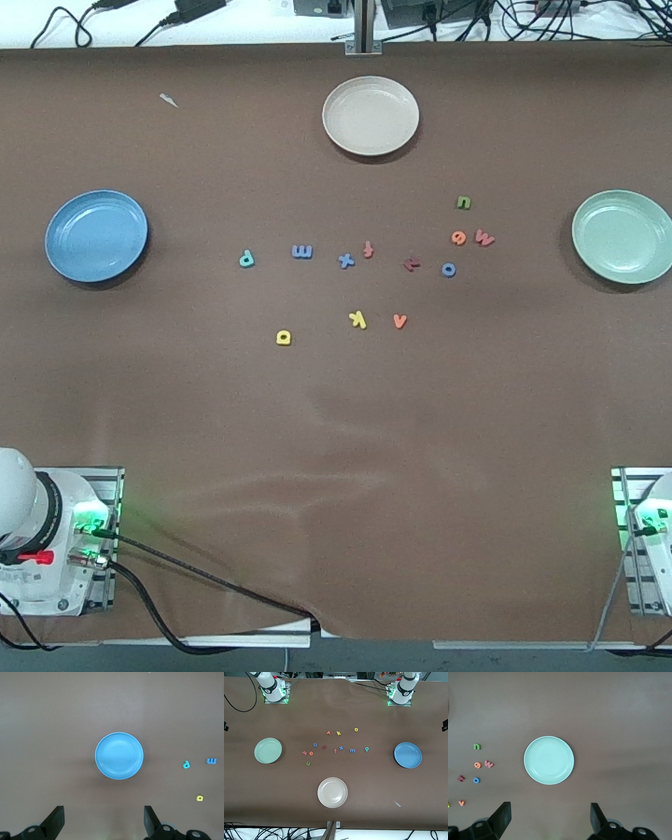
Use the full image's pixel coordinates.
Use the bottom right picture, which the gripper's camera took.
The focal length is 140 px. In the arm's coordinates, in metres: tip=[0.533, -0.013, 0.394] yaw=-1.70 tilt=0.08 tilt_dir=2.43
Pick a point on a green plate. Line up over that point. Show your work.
Green plate: at (548, 759)
Spot straight below the gripper: (561, 753)
Error right in the picture ≈ -0.053 m
Error up in the picture ≈ -0.025 m
Picture right, in the arm's axes = (cos(yaw), sin(yaw)) = (cos(-1.70), sin(-1.70)) = (-0.129, -0.992)
Picture up, in the arm's axes = (-sin(yaw), cos(yaw)) = (0.992, -0.129)
Move = error right × picture right + error up × picture up = -0.053 × (-0.129, -0.992) + (-0.025) × (0.992, -0.129) = (-0.018, 0.056) m
New position = tip + move = (0.533, -0.013) + (-0.018, 0.056) = (0.515, 0.043) m
Distance to move = √((-0.018)² + 0.056²) = 0.059 m
Lined up to begin with (within 0.02 m)? 0.059 ≥ 0.02, so no
